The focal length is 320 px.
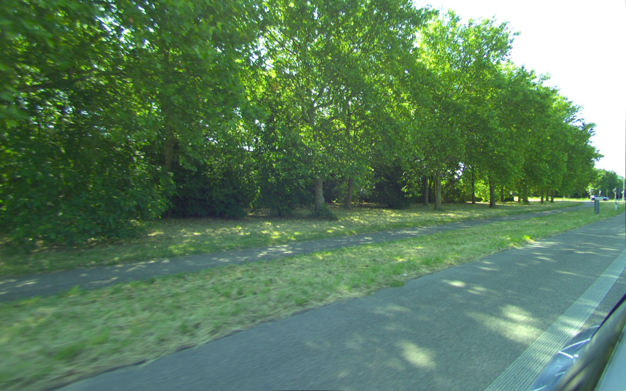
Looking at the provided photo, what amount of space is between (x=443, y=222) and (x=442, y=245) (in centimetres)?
1046

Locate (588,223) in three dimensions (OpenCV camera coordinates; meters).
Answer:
(14.22, 1.56, 16.46)

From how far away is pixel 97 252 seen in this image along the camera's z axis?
30.0ft

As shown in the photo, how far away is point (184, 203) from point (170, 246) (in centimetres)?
821

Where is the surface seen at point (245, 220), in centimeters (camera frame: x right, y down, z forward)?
(-362, 158, 1856)

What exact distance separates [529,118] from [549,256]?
19.3 metres

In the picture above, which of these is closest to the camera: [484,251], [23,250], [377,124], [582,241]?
[484,251]

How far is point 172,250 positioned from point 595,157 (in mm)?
59704

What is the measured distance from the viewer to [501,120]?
23.9 metres

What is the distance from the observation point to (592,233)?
1243 cm

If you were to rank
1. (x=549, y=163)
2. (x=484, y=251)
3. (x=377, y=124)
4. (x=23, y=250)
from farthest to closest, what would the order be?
(x=549, y=163) → (x=377, y=124) → (x=23, y=250) → (x=484, y=251)

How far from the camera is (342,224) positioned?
54.4 feet

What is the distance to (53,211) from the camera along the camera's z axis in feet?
30.9

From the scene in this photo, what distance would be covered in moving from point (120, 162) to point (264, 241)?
5588 millimetres

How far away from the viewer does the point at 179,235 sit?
12356mm

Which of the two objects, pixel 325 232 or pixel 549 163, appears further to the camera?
pixel 549 163

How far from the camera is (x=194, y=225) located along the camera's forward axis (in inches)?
617

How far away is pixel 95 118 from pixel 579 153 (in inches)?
2254

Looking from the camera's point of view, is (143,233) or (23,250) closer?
(23,250)

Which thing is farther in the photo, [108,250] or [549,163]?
[549,163]

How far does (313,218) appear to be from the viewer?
18646 mm

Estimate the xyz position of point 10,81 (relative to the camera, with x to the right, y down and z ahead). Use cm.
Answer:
(-526, -187, 571)

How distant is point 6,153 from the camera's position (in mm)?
9235
